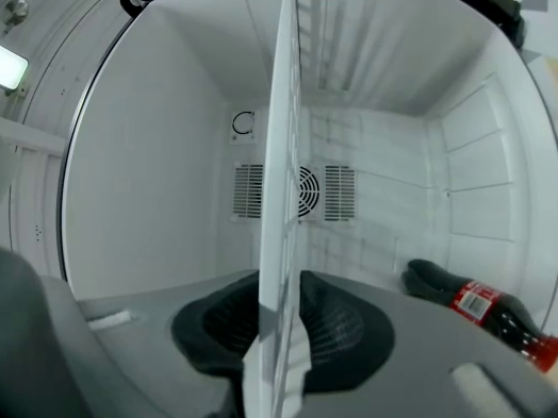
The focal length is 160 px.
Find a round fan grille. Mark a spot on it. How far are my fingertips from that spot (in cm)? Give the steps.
Where the fingertips would meet: at (275, 266), depth ≈ 10.7 cm
Round fan grille: at (309, 195), depth ≈ 24.5 cm
Ahead = object depth − fingertip depth = 24.5 − 10.7 = 13.8 cm
Right of the fingertips ≈ 4.4 cm
Down from the fingertips ≈ -4.7 cm
Straight-line distance = √(ahead² + right² + down²) = √(13.8² + 4.4² + (-4.7)²) = 15.2 cm
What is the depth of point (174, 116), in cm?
16.0
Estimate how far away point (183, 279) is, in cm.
18.5
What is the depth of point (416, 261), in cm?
20.6
